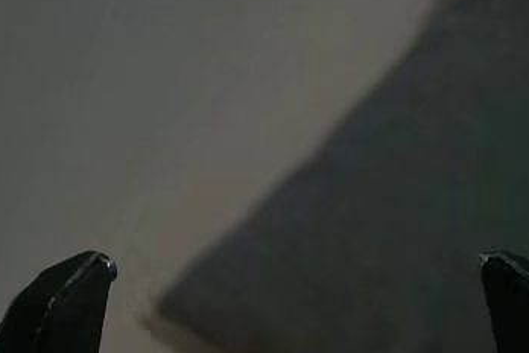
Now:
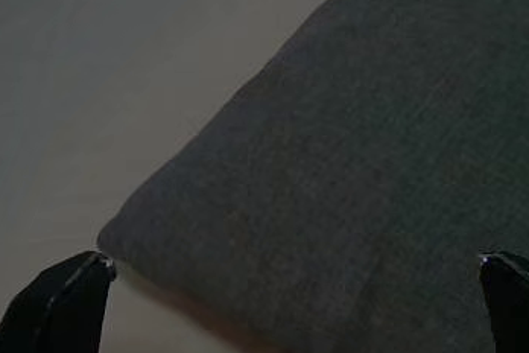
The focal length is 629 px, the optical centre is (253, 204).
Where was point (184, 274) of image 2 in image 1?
[245, 335]
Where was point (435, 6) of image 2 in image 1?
[465, 109]
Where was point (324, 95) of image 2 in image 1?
[376, 179]
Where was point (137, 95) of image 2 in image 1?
[167, 173]
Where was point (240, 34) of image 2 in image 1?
[261, 122]
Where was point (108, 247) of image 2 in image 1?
[163, 311]
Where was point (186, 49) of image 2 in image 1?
[211, 133]
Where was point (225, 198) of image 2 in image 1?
[289, 266]
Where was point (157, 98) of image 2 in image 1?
[186, 176]
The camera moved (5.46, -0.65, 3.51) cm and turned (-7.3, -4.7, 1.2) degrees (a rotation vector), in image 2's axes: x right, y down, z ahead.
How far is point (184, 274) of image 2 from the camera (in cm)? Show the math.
Same point in image 1: (245, 335)
Lens distortion: small
Without the rotation = (245, 335) rotated by (7.3, 4.7, -1.2) degrees = (298, 253)
Shift in x = 298 - 184 = 114 px
Pixels from centre = 298 - 253 = 45 px
Depth = (focal length * move right - pixels from centre * move ahead) / shift = (629 * 5.46 - 45 * 3.51) / 114 = (3434.34 - 157.95) / 114 = 3276.39 / 114 = 28.7 cm
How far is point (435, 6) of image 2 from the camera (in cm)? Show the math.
Same point in image 1: (465, 109)
Lens distortion: small
Without the rotation = (465, 109) rotated by (7.3, 4.7, -1.2) degrees = (528, 15)
Shift in x = 528 - 435 = 93 px
Pixels from centre = 528 - 253 = 275 px
Depth = (focal length * move right - pixels from centre * move ahead) / shift = (629 * 5.46 - 275 * 3.51) / 93 = (3434.34 - 965.25) / 93 = 2469.09 / 93 = 26.5 cm
